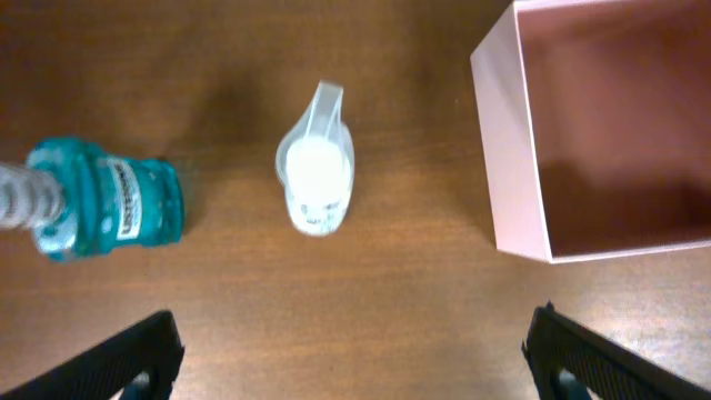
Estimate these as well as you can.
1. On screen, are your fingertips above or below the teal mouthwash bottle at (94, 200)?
Below
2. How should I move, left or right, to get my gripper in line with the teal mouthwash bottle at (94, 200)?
Left
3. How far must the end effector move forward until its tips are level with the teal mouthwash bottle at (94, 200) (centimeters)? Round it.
Approximately 13 cm
